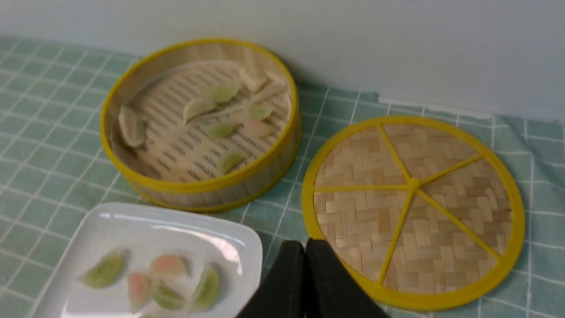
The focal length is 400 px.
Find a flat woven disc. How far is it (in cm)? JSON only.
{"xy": [353, 168], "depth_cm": 51.0}
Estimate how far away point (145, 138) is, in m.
0.554
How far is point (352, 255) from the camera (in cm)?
45.4
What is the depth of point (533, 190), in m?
0.496
